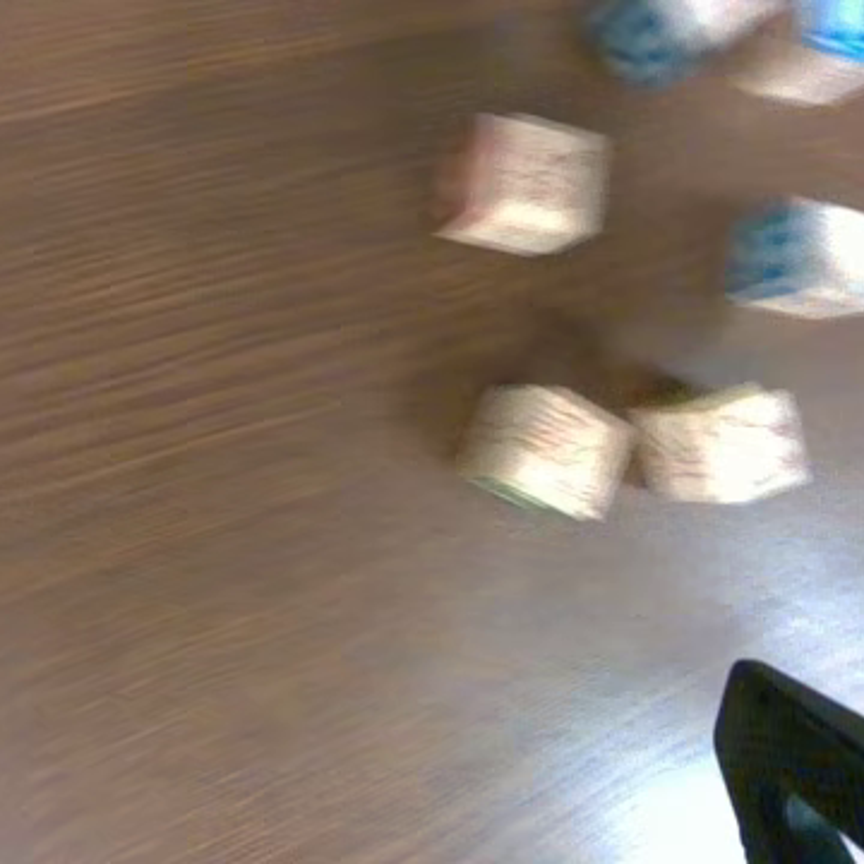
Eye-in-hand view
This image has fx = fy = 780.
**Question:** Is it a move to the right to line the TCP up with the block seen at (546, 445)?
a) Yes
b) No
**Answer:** a

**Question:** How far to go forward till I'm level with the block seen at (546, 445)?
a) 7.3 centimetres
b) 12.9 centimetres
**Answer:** b

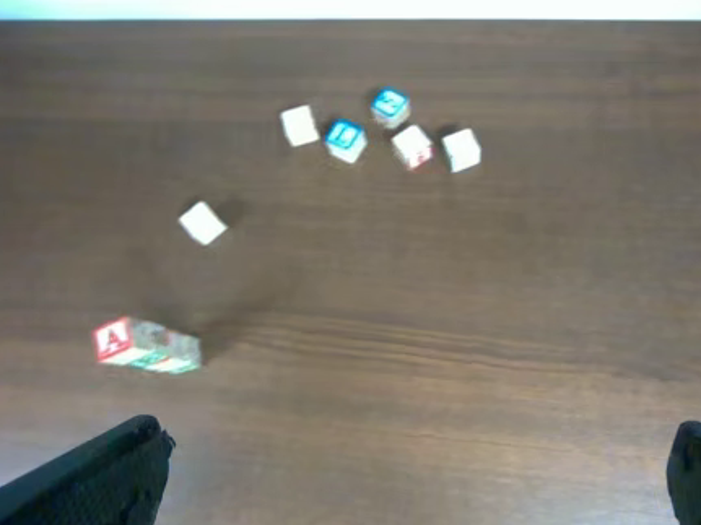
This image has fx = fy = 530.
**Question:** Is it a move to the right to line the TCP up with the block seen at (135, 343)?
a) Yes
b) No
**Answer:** b

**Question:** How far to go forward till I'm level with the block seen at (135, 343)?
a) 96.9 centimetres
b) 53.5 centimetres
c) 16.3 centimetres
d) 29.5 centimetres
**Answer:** d

